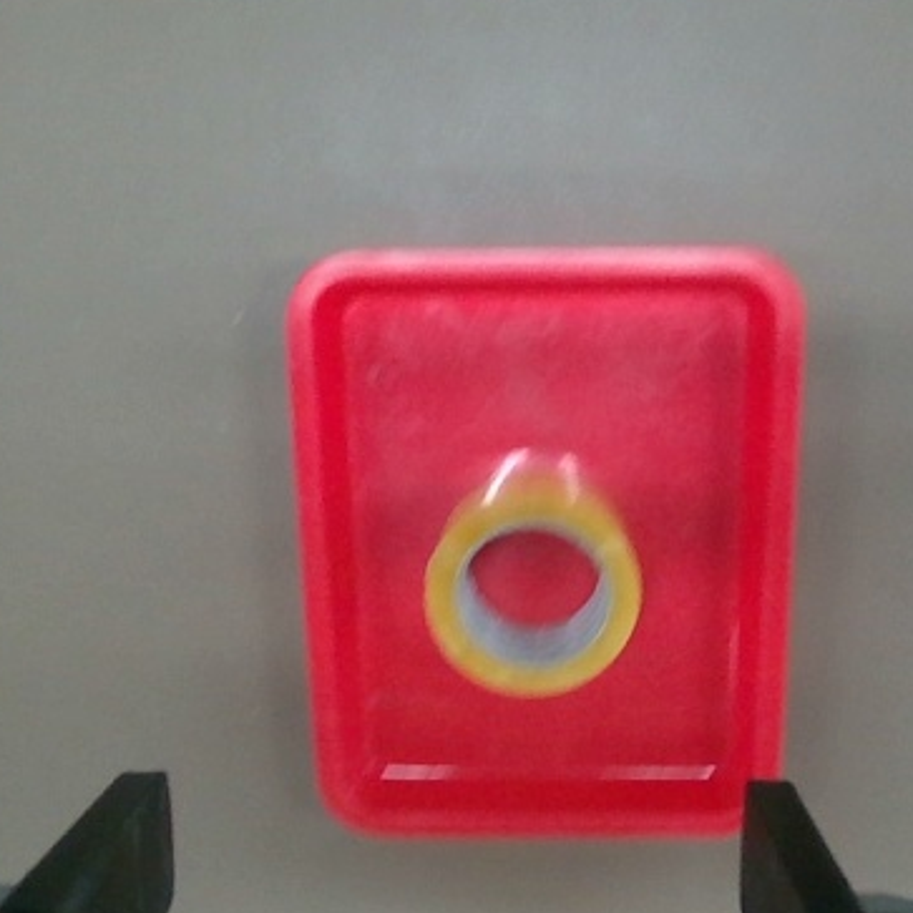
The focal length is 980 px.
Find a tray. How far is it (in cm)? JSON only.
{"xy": [363, 700], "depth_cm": 57.4}
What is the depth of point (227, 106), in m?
0.504
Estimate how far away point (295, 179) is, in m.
0.511
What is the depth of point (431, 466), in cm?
54.3
